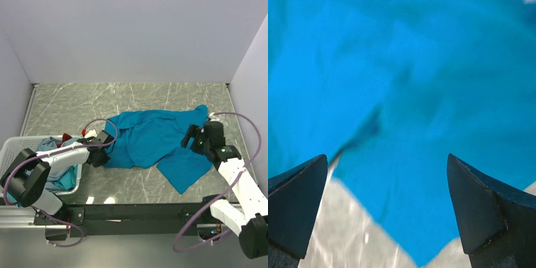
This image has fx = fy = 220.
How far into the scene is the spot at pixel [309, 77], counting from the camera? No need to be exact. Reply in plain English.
Its depth is about 29 centimetres.
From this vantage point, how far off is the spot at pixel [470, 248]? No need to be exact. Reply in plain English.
10 centimetres, roughly.
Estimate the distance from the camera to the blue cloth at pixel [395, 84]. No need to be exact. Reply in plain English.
About 26 centimetres.
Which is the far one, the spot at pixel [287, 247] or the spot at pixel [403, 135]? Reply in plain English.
The spot at pixel [403, 135], I'd say.
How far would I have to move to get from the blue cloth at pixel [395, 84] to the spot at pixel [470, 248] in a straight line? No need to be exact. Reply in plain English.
approx 19 centimetres
